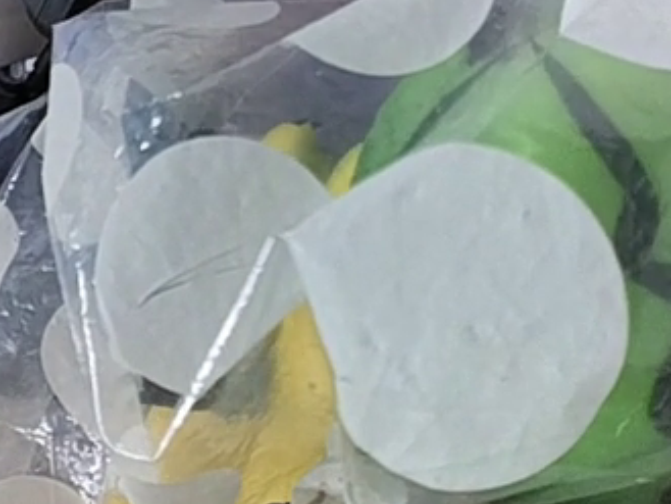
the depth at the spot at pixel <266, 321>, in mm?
99 millimeters.
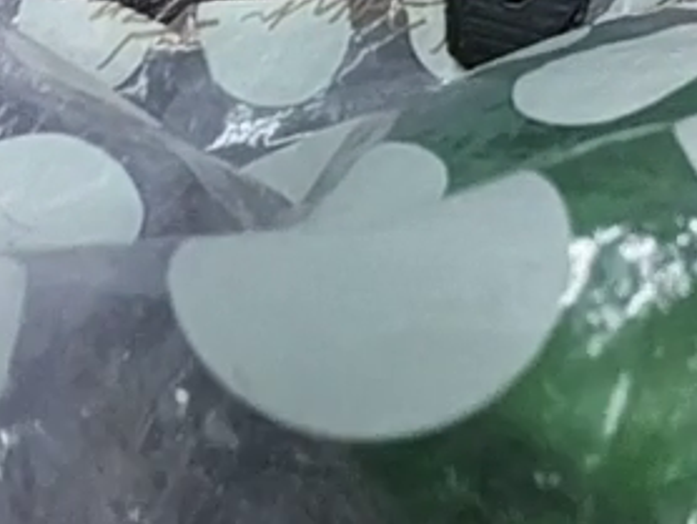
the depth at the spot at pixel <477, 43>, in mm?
161 millimeters.
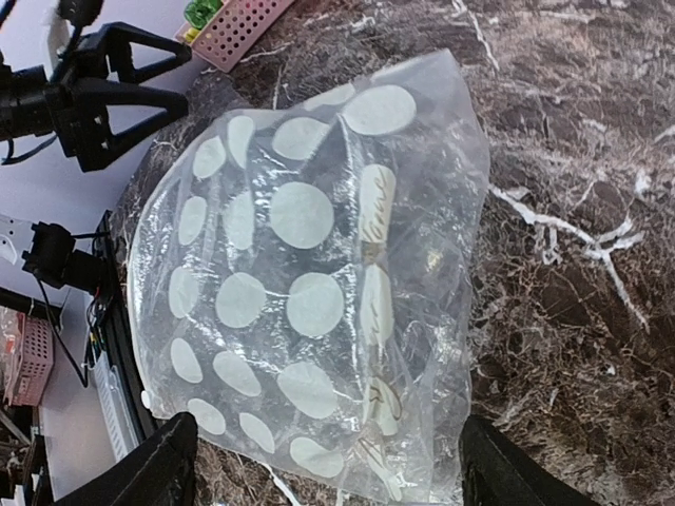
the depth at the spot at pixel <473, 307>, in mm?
181 millimeters.
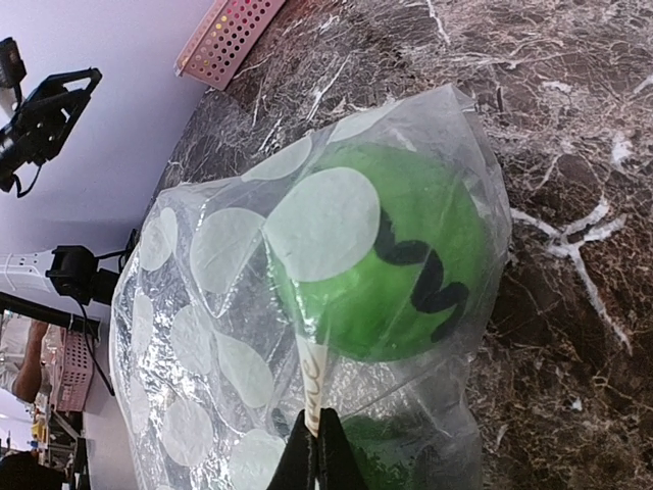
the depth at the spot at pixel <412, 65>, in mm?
208 millimeters.
